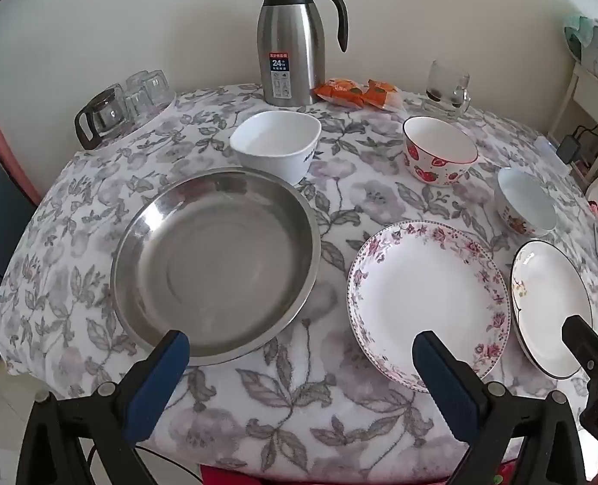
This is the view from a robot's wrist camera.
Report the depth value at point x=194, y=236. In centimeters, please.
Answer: 31 cm, roughly.
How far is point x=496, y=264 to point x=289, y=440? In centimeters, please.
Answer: Around 31 cm.
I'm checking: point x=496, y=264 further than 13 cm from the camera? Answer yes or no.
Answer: yes
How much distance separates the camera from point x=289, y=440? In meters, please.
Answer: Approximately 0.18 m.
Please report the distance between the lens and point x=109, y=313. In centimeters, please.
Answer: Roughly 25 cm.
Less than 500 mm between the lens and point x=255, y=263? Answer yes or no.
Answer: yes
